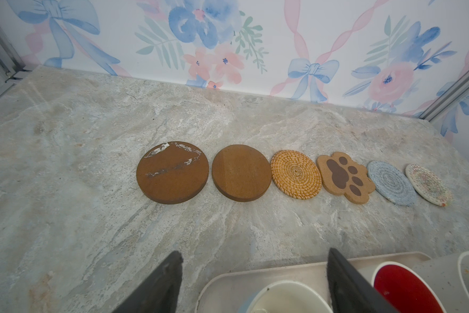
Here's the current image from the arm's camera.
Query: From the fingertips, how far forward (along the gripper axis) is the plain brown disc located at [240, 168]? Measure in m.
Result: 0.218 m
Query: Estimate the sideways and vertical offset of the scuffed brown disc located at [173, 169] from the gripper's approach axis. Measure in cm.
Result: 12.4 cm left; 5.9 cm down
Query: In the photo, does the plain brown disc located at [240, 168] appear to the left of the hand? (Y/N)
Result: Y
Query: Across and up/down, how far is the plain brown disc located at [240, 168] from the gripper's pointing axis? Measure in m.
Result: 0.016 m left; 0.072 m down
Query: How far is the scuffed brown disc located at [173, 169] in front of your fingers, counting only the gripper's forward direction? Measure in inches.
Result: 7.6 in
